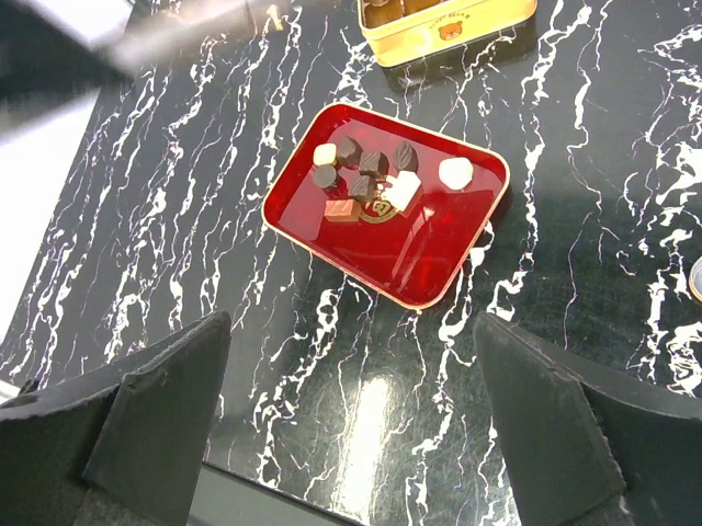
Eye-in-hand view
Q1. If the glossy red tray at <408, 256> were slid to the gold tin at <454, 22>, which way would it move in the image, down or up?
A1. Up.

Q2. In this photo, is the glossy red tray at <408, 256> on the right or the left side of the gripper?
A2. Right.

Q3. hey, is the gold tin at <454, 22> to the right of the gripper right now?
A3. Yes.

